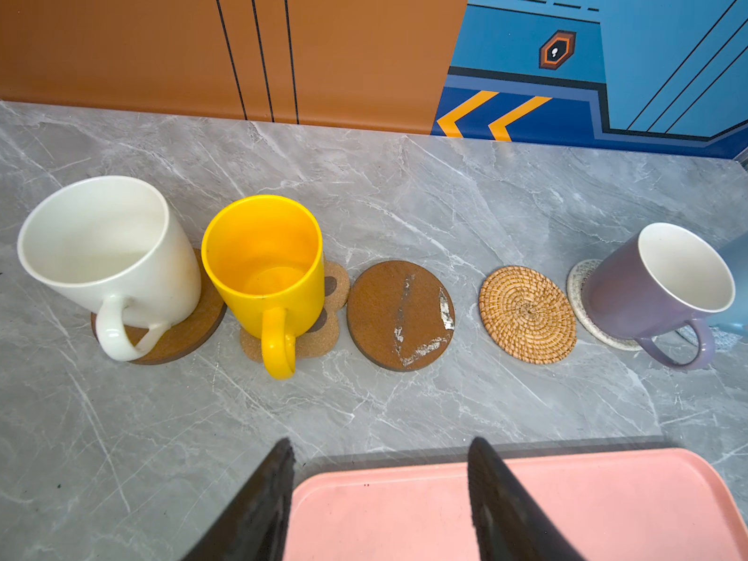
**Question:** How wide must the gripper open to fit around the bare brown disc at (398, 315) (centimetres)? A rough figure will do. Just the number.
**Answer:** 11

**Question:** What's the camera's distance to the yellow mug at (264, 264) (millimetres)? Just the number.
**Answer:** 300

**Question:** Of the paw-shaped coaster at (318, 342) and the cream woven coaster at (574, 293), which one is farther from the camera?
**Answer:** cream woven coaster

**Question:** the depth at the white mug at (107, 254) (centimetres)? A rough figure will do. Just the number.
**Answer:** 25

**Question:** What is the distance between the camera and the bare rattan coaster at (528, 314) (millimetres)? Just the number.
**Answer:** 342

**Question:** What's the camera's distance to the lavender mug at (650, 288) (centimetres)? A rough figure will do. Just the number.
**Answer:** 28

